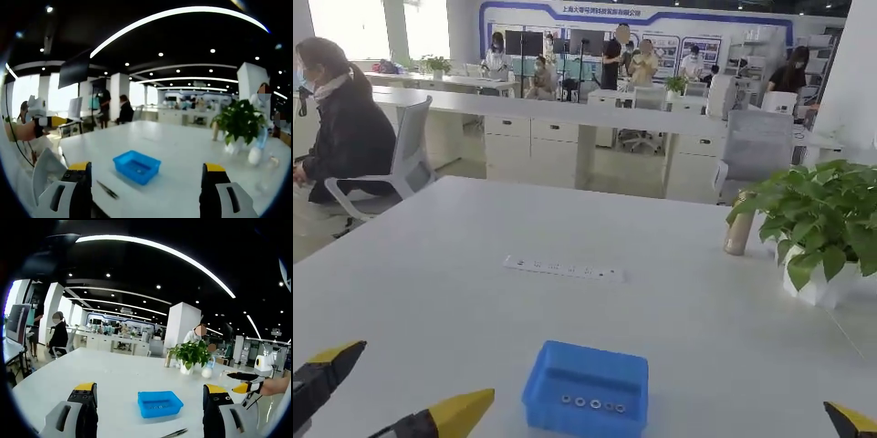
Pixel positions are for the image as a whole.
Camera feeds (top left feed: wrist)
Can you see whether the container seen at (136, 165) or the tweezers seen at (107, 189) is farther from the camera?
container

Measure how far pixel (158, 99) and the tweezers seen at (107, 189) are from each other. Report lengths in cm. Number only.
550.1

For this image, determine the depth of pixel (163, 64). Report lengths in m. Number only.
3.469

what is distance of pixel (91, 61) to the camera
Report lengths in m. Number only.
2.755

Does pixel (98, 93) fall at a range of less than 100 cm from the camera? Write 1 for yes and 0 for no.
0

